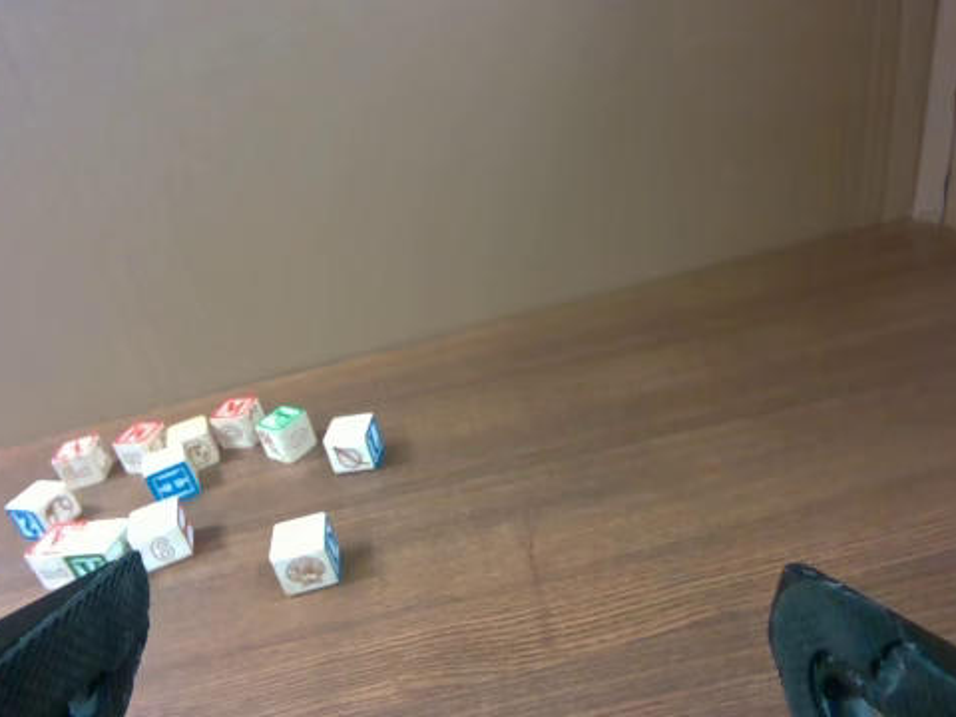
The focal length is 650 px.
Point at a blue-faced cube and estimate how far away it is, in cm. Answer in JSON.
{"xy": [42, 506], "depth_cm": 45.4}
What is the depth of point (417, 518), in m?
0.395
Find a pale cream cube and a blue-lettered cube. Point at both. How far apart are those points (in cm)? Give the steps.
Pale cream cube: pixel (303, 556), depth ≈ 34.7 cm
Blue-lettered cube: pixel (353, 437), depth ≈ 44.4 cm
Difference across the image ≈ 5.4 cm
Depth difference = 44.4 - 34.7 = 9.7 cm
Total distance = sqrt(difference across the image^2 + depth difference^2) = sqrt(5.4^2 + 9.7^2) = 11.1 cm
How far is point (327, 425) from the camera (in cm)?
52.4
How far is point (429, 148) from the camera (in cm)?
56.2
